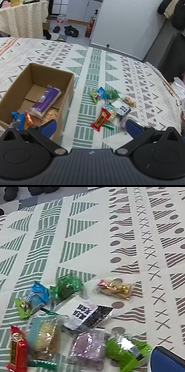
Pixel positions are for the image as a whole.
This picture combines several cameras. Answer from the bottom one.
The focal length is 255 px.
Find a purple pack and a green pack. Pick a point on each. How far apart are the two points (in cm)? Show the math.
Purple pack: at (88, 346), depth ≈ 28.5 cm
Green pack: at (126, 351), depth ≈ 26.8 cm
Gap across the image ≈ 4.0 cm
Depth gap = 28.5 − 26.8 = 1.7 cm
Distance = √(gap across the image² + depth gap²) = √(4.0² + 1.7²) = 4.3 cm
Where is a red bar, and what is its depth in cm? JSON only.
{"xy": [17, 353], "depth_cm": 30.4}
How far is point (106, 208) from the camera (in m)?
0.552
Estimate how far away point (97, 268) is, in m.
0.421
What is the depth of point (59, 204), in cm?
64.2
